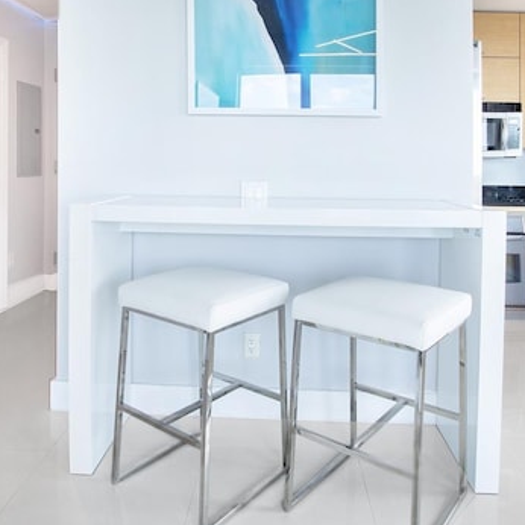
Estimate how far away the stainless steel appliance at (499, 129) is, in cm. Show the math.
Endpoints: (503, 102), (503, 157)
Real size ≈ 40.1 cm
Size in the image = 157 - 102 = 55 px
Focal length ≈ 590 px
Depth = focal length × real size / size in the image = 590 × 40.1 / 55 = 430.2 cm
